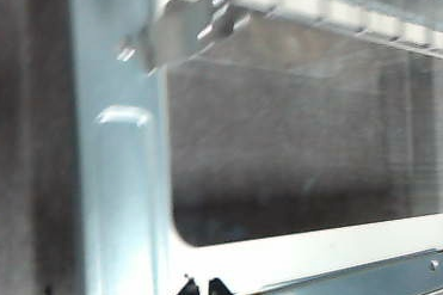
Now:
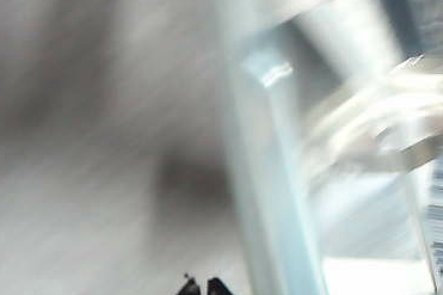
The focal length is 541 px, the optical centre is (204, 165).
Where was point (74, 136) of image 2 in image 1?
hidden
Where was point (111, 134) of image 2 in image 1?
hidden
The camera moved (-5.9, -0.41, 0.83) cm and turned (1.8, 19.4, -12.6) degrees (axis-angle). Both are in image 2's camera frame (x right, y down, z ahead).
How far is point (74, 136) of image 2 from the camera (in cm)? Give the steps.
Same point in image 1: hidden, so can't triangulate
Depth ≈ 18.1 cm
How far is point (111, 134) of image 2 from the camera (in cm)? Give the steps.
Same point in image 1: hidden, so can't triangulate
Depth ≈ 19.7 cm
